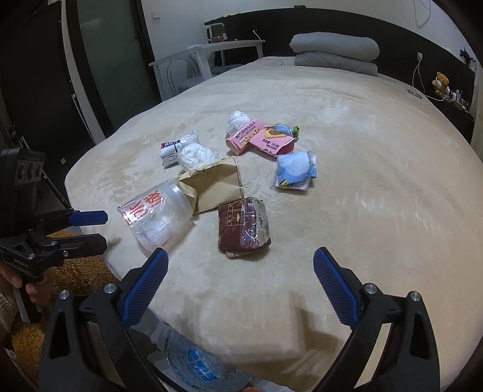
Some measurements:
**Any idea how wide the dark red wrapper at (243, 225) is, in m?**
That'd be about 0.055 m.

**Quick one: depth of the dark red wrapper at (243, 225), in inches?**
7.5 in.

